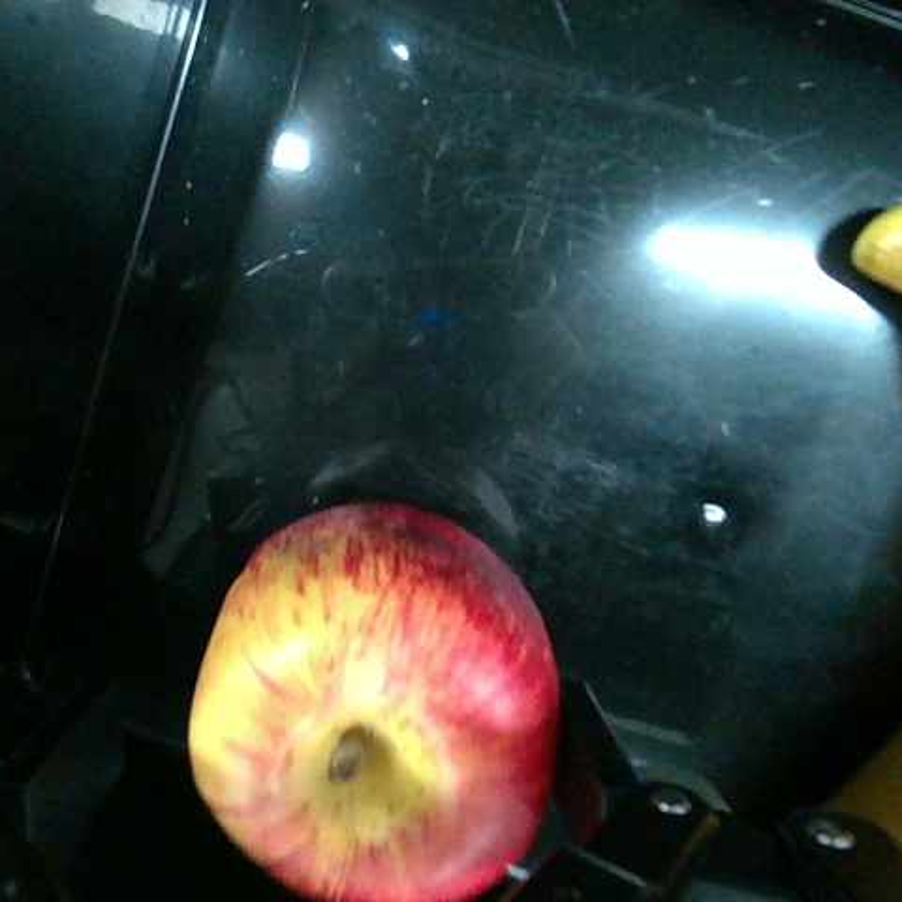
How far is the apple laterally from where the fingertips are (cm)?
Roughly 0.9 centimeters right for the apple.

